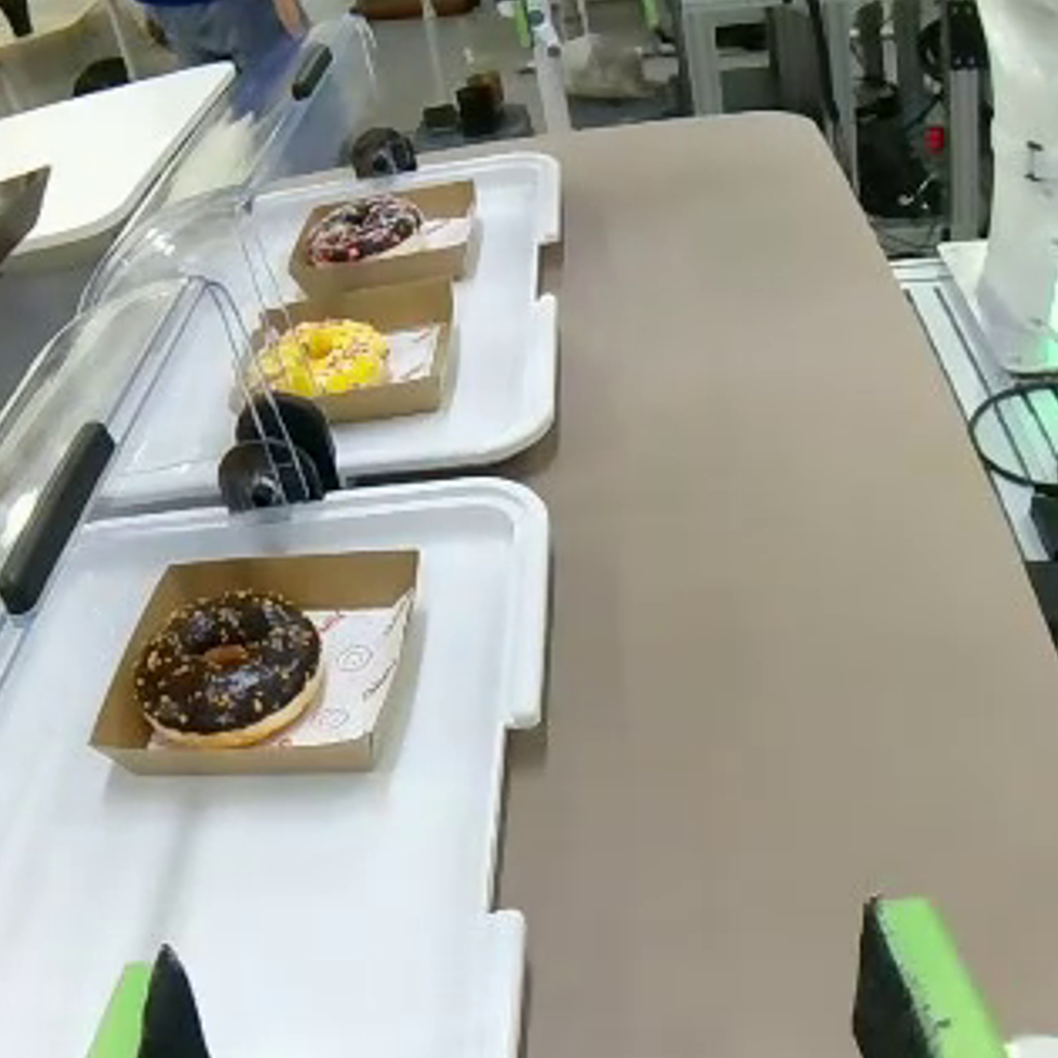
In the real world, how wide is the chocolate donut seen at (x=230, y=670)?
I'd estimate 0.090m.
